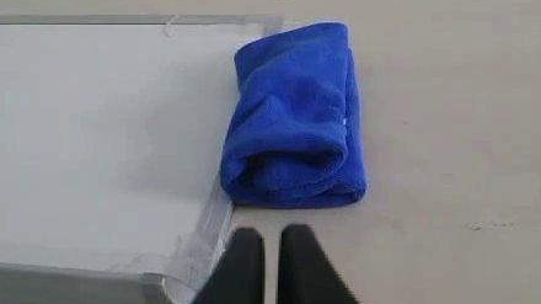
What's the depth of the blue cloth in this frame? No need to be exact. Say it as you would aloud.
three hundred forty-eight millimetres

Before I pick it up, is the blue cloth wider than 200 millimetres?
no

